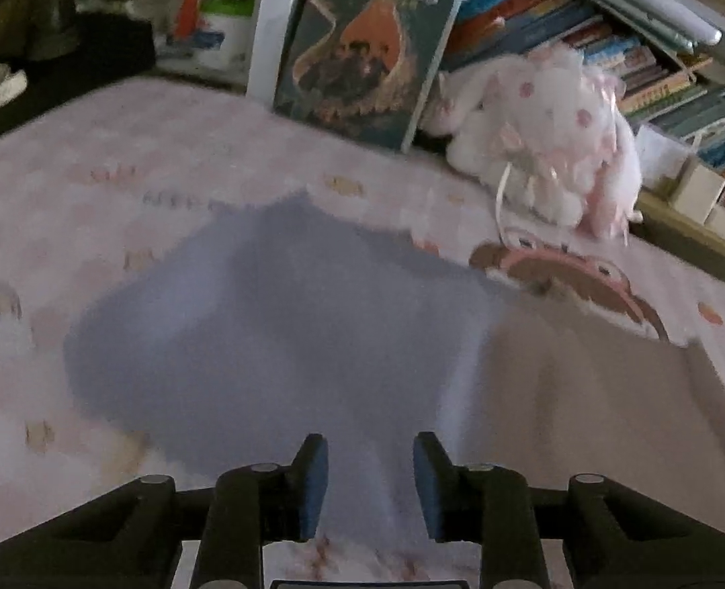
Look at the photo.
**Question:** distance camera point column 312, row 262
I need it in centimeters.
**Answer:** About 32.0 cm from the camera.

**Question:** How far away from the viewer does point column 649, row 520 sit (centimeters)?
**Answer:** 7.3 cm or so.

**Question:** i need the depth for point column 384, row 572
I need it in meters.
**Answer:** I'd estimate 0.185 m.

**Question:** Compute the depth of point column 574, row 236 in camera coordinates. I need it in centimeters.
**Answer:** I'd say 49.0 cm.

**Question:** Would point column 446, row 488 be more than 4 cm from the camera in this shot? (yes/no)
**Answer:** Yes.

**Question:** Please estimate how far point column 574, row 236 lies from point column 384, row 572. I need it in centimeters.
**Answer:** The distance is about 41.1 cm.

